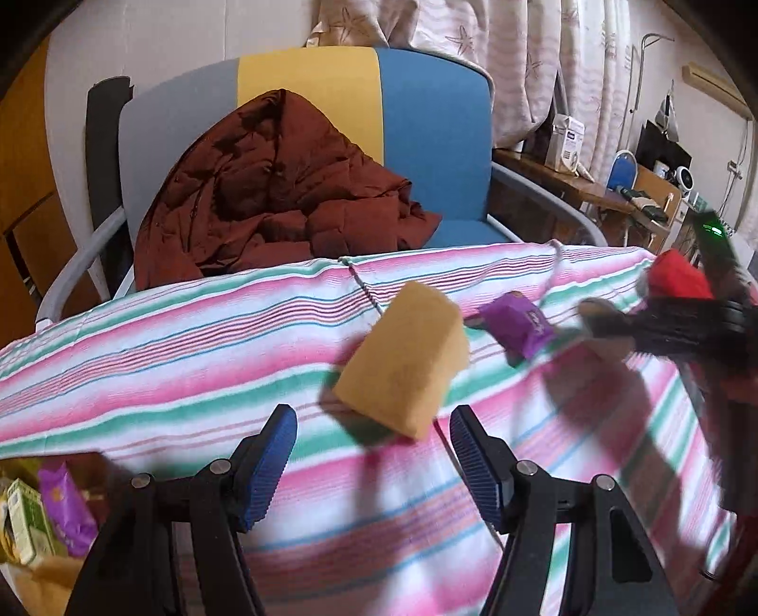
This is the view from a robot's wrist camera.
Question: Say someone nudges the striped cloth at (159, 379) straight toward the middle of the picture. Would it slide right or left?
Answer: right

Question: Which of the image's two halves, right or left, should you print if you want the part of the striped cloth at (159, 379) out of the print?
Answer: right

